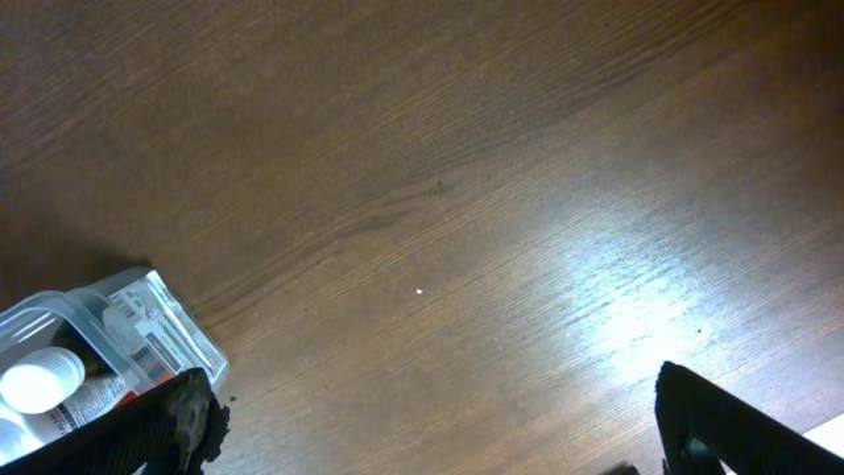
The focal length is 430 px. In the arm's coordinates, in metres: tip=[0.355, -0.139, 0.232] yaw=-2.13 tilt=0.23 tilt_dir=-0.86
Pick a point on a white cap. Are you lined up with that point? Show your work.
White cap: at (45, 376)
Where the gripper would land: (397, 215)
Offset right in the picture: about -0.186 m
Offset up in the picture: about -0.066 m
Picture right, in the arm's axes = (cos(yaw), sin(yaw)) = (cos(-2.13), sin(-2.13)) = (-0.531, -0.848)
Picture up, in the arm's axes = (-sin(yaw), cos(yaw)) = (0.848, -0.531)
Move = offset right * picture right + offset up * picture up = -0.186 * (-0.531, -0.848) + (-0.066) * (0.848, -0.531) = (0.043, 0.193) m
Goal = tip + move = (0.355, -0.139) + (0.043, 0.193) = (0.398, 0.054) m
Distance to move = sqrt(0.043^2 + 0.193^2) = 0.198 m
Lined up (within 0.02 m)? 0.198 >= 0.02, so no
